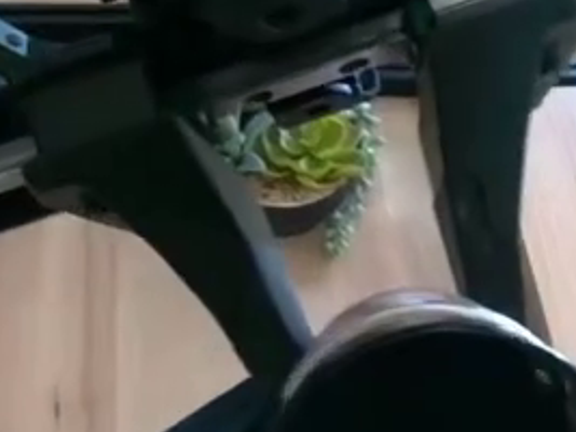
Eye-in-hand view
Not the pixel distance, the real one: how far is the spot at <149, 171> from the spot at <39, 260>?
34.3 centimetres
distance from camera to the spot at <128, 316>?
42.5 centimetres
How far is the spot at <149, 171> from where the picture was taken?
12.6 centimetres
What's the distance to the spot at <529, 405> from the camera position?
7.3 centimetres
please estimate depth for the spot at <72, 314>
42.4 centimetres
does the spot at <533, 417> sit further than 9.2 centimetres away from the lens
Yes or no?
no
